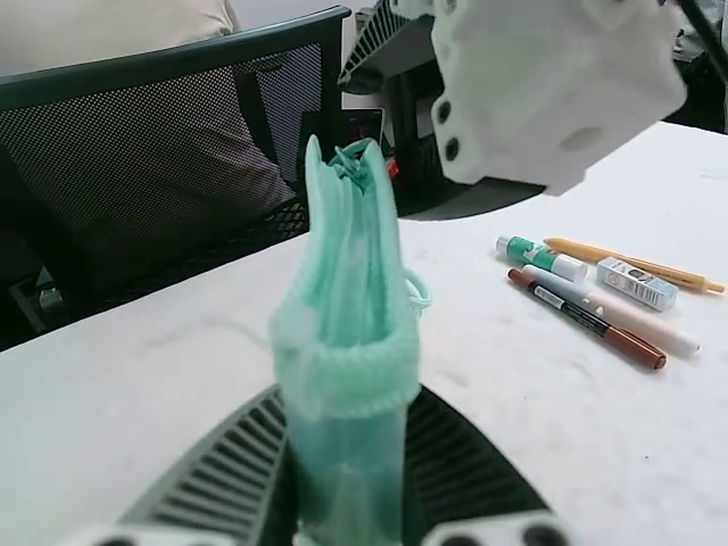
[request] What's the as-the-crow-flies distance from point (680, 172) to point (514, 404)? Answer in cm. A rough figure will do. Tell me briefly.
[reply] The segment joining point (680, 172) and point (514, 404) has a length of 34 cm.
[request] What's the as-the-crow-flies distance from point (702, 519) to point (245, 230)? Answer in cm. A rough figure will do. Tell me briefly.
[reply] The segment joining point (702, 519) and point (245, 230) has a length of 61 cm.
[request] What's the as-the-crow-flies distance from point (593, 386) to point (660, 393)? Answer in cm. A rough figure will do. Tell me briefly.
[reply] The segment joining point (593, 386) and point (660, 393) has a length of 4 cm.
